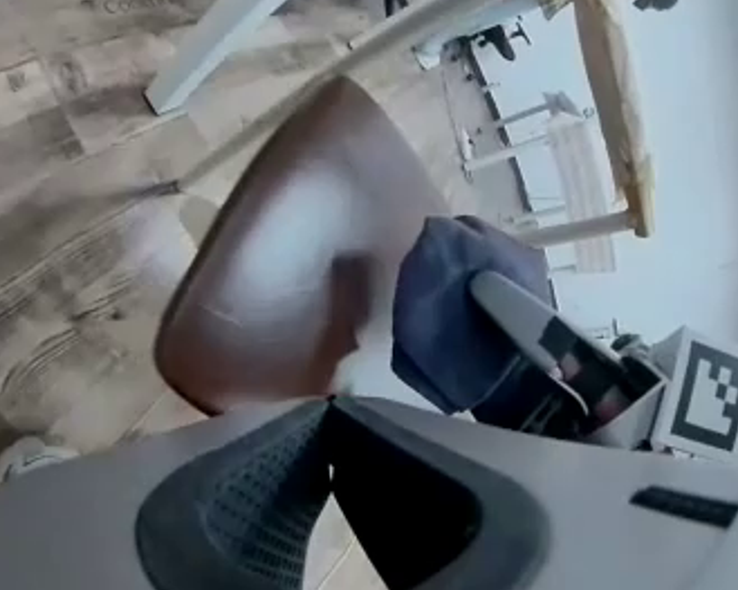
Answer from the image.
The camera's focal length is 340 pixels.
1. Of the two, the cloth at <449, 312> and the spot at <95, 70>, which is closest to the camera? Reply in plain English.
That's the cloth at <449, 312>.
2. Camera distance of the spot at <413, 452> (centimetres)? Reply in plain English.
About 8.1 cm from the camera.
3. Find the real distance, not the image one, between the spot at <146, 28> and the seat at <286, 261>. (in centimetres) Reply in plain English.
Roughly 70.1 cm.
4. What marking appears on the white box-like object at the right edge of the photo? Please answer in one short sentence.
It bears a black and white square marker resembling a fiducial tag.
5. Give me the depth of the seat at <286, 261>. (in centimetres) Reply in plain English.
About 20.8 cm.
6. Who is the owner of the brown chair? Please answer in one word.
Unknown
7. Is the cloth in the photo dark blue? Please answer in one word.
Yes
